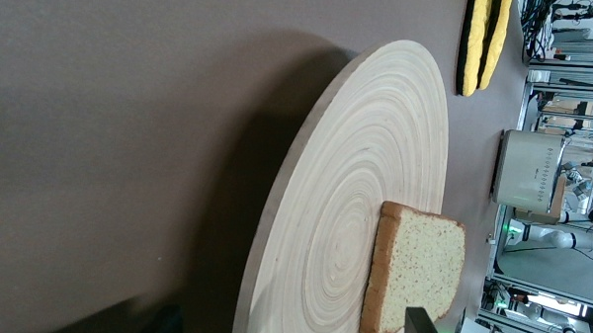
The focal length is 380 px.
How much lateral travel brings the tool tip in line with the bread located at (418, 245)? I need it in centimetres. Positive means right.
10.0
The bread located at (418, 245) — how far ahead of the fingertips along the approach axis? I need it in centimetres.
18.2
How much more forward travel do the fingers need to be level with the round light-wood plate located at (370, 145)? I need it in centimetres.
12.2
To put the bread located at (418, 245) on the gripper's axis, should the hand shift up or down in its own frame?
down
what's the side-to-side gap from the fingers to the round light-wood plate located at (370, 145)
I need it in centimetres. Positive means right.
4.7
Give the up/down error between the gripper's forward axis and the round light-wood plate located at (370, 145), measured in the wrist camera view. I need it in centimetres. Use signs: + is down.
-7.0
